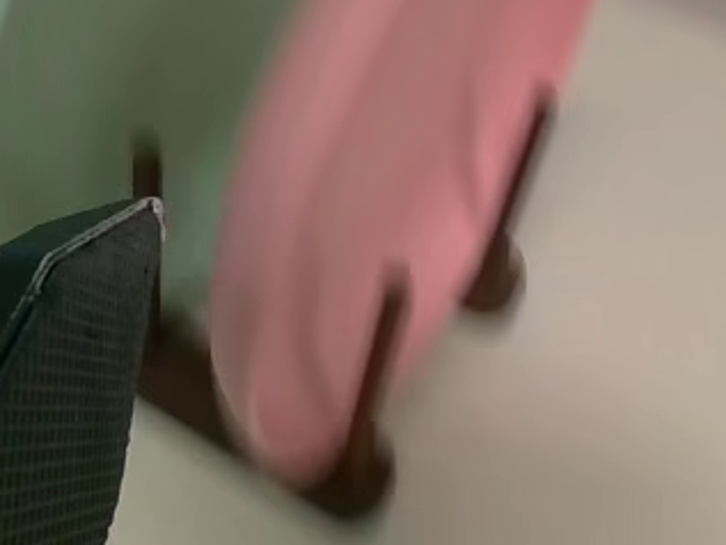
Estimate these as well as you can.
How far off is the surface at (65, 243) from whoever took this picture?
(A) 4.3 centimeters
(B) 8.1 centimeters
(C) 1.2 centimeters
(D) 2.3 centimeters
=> B
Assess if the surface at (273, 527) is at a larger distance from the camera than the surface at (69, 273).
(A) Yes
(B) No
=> A
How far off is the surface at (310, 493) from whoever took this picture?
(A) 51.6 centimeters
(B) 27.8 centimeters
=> B
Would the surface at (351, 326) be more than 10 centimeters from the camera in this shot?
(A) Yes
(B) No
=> A
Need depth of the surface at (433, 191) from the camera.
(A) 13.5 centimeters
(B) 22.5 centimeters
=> B
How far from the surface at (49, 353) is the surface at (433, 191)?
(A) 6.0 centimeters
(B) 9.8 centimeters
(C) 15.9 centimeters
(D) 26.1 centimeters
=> C
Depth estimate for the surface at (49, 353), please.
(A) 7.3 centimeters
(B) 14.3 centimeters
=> A
